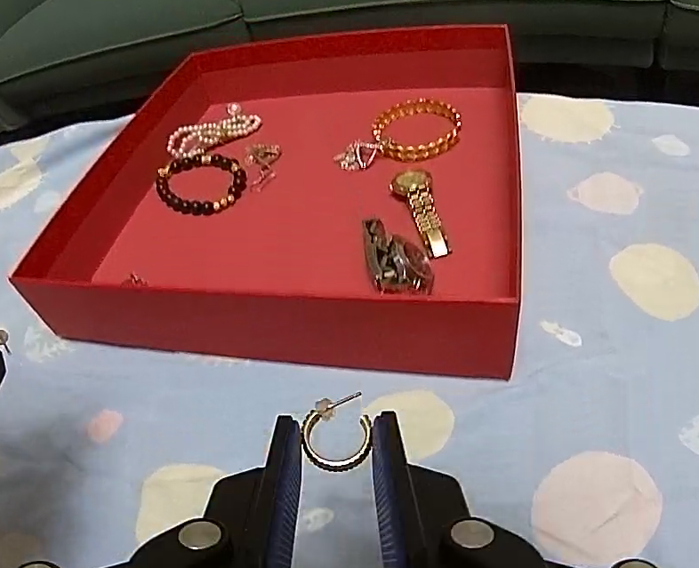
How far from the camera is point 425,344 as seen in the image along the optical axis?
0.663 ft

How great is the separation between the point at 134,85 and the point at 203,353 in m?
0.954

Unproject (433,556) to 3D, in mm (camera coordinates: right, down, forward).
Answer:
(13, 41, 75)

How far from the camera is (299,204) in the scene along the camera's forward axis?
0.312 metres

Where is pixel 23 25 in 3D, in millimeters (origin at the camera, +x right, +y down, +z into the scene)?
(-752, -605, 1004)

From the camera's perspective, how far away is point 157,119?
353mm

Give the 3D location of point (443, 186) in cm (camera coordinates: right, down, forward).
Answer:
(5.2, -5.4, 29.8)

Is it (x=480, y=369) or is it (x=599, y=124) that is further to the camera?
(x=599, y=124)

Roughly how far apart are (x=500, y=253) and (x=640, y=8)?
2.288 feet

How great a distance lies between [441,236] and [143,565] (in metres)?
0.221

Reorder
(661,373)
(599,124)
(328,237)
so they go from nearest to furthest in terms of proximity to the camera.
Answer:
(661,373)
(328,237)
(599,124)

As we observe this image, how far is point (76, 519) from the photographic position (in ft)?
0.654

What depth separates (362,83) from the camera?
0.379 meters

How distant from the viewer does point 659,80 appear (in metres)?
0.841

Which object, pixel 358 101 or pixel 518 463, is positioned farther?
pixel 358 101

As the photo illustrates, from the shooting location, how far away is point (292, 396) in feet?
0.736

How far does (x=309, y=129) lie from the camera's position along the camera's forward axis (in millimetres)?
366

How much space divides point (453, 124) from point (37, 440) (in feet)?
0.994

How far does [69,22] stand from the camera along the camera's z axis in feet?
3.098

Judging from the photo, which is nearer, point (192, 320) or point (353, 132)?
point (192, 320)

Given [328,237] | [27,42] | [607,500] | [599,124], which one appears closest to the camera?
[607,500]

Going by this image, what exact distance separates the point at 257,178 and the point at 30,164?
0.232m

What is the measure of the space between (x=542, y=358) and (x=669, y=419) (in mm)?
59
